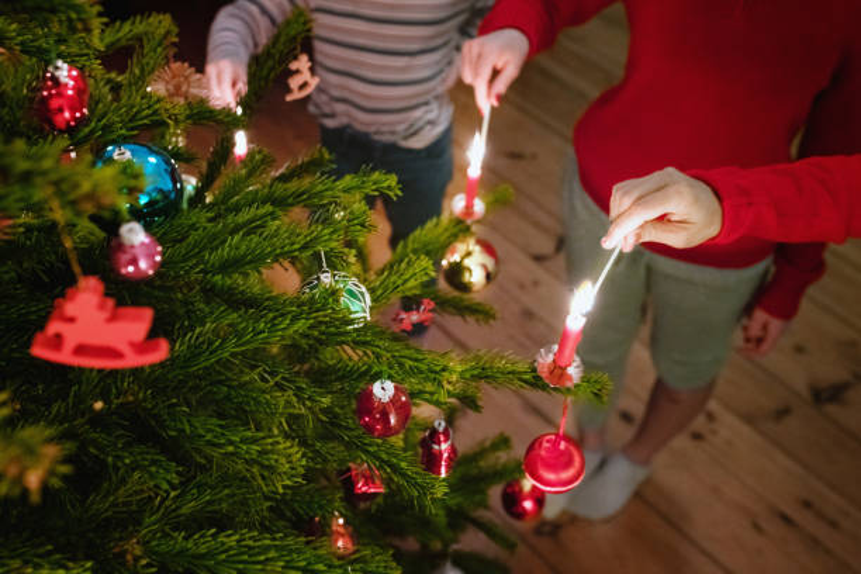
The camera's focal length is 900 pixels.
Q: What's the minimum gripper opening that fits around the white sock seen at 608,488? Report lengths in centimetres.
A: It measures about 7.0 centimeters.
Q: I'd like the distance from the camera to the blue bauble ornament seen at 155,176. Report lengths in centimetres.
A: I'd say 65.6 centimeters.
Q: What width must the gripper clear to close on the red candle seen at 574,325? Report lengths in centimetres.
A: 1.4 centimeters wide.
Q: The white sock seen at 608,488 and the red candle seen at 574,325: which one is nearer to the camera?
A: The red candle, it seems.
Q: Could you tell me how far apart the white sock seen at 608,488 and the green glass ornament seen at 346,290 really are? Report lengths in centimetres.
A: 88.6 centimeters or so.
